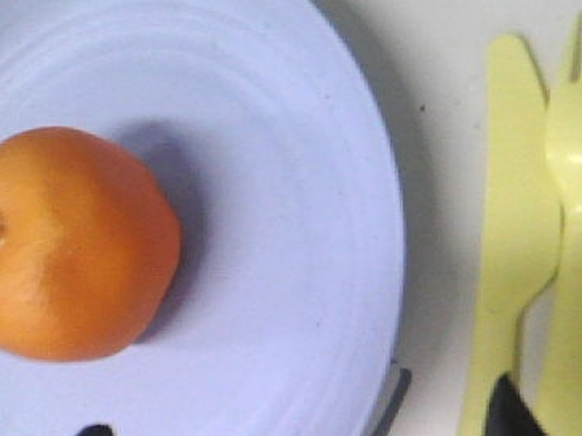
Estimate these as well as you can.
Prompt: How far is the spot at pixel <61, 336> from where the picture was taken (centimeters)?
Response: Around 22.3 cm.

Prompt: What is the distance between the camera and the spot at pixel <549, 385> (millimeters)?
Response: About 217 mm from the camera.

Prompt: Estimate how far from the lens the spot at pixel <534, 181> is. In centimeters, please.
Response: Around 22.7 cm.

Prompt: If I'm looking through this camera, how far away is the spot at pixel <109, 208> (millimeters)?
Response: Somewhere near 222 mm.

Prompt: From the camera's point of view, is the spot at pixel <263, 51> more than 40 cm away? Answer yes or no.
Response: no

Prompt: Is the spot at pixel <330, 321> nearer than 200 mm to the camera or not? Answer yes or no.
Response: no

